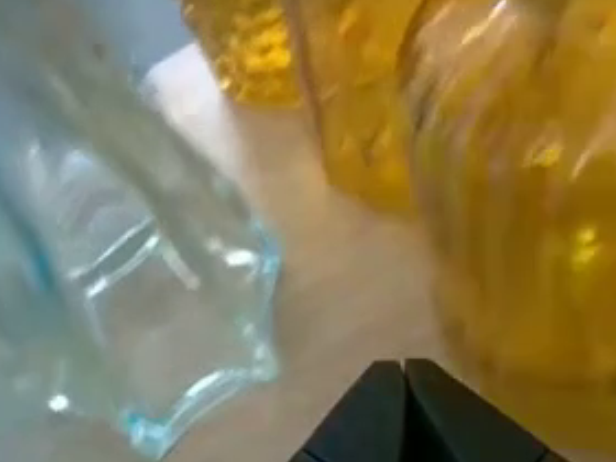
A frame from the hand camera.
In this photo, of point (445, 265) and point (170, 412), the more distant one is point (170, 412).
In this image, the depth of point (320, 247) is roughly eighteen centimetres.
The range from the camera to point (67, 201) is seventeen centimetres.
